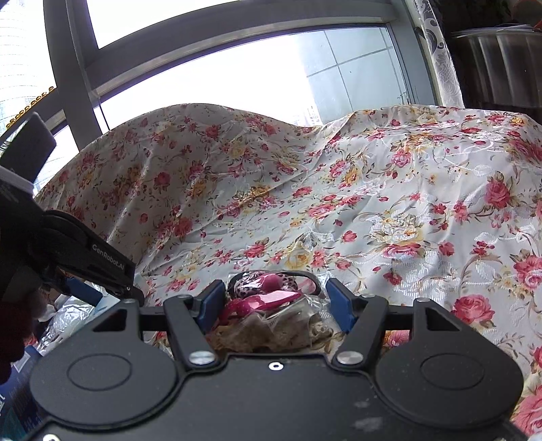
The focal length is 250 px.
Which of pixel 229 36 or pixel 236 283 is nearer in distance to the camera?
pixel 236 283

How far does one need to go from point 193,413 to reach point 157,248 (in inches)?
11.79

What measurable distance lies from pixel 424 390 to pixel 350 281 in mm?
117

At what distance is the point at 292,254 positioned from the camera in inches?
8.06

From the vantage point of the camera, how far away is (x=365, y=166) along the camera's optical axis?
0.906 ft

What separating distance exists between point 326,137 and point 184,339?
39.0cm

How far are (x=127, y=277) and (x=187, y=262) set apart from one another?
125mm

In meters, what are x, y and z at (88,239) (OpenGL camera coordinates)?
(-0.120, -0.011, -0.127)

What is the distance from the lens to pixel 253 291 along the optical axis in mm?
127

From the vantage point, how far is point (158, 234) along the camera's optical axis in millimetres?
318

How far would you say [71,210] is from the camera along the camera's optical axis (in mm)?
291

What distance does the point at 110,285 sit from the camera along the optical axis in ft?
0.48

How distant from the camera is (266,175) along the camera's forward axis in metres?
0.36

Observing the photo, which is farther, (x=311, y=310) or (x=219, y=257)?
(x=219, y=257)

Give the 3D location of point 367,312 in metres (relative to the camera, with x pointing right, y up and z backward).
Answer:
(0.031, -0.031, -0.079)

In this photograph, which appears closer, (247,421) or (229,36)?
(247,421)

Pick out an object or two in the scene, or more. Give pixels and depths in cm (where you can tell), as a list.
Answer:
- floral cloth (407, 203): 20.3 cm
- blue box (17, 390)

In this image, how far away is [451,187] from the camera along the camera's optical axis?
171mm
